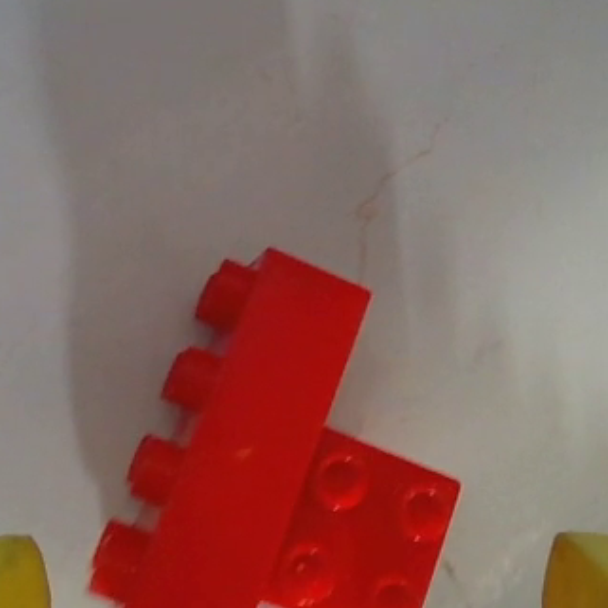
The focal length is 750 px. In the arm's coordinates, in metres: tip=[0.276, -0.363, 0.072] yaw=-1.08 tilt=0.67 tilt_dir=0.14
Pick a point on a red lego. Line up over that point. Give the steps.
Red lego: pixel (288, 514)
Spot straight below the gripper: (261, 549)
Error right in the picture ≈ 0.005 m
Error up in the picture ≈ 0.005 m
Picture right, in the arm's axes = (cos(yaw), sin(yaw)) = (cos(-1.08), sin(-1.08)) = (0.471, -0.882)
Picture up, in the arm's axes = (-sin(yaw), cos(yaw)) = (0.882, 0.471)
Move = error right * picture right + error up * picture up = 0.005 * (0.471, -0.882) + 0.005 * (0.882, 0.471) = (0.007, -0.002) m
New position = tip + move = (0.276, -0.363) + (0.007, -0.002) = (0.283, -0.365) m
Distance to move = sqrt(0.007^2 + (-0.002)^2) = 0.007 m
Lined up before moving (within 0.02 m)? 0.007 < 0.02, so yes
